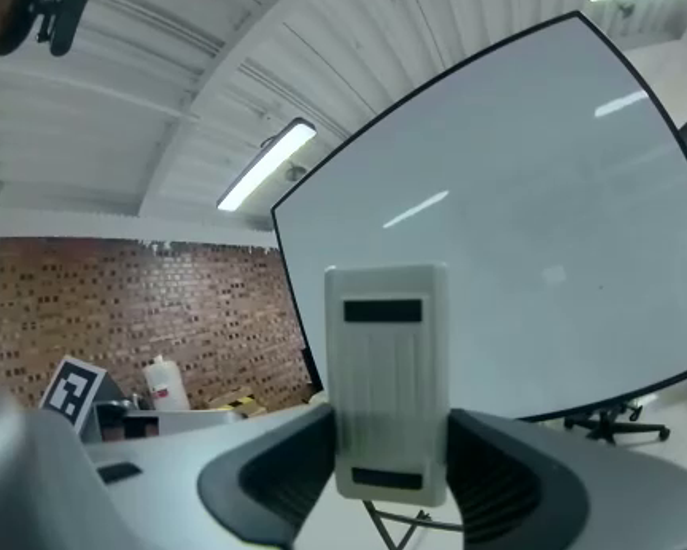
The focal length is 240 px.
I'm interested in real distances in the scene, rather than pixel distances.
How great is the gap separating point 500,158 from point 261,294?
9.831 feet

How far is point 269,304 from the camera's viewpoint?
3082 mm

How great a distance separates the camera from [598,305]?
31.3cm

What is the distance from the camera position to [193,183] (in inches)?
91.30

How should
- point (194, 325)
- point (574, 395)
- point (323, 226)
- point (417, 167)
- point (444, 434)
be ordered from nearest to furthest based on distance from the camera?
1. point (444, 434)
2. point (574, 395)
3. point (417, 167)
4. point (323, 226)
5. point (194, 325)

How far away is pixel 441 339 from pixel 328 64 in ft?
6.91

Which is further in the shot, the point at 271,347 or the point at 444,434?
the point at 271,347

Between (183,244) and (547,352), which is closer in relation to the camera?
(547,352)

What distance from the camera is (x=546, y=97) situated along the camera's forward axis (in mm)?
348

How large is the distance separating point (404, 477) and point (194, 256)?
2958mm

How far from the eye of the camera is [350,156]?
0.71 m

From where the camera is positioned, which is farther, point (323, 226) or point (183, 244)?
point (183, 244)

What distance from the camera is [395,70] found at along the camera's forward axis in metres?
1.60

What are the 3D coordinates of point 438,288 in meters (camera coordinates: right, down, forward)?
(0.035, 0.005, 0.085)

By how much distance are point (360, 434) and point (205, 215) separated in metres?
3.44

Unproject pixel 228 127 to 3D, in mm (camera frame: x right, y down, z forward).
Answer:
(-1007, -1220, 1816)

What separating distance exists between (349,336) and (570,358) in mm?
554

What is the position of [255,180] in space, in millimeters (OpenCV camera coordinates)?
(-762, -792, 1967)

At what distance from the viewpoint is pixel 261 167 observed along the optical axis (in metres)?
1.83

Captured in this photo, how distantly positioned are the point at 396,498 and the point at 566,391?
1.818ft

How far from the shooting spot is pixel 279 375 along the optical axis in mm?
2785

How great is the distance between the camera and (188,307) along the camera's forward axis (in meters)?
2.29

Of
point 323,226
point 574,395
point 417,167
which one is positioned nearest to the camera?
point 574,395
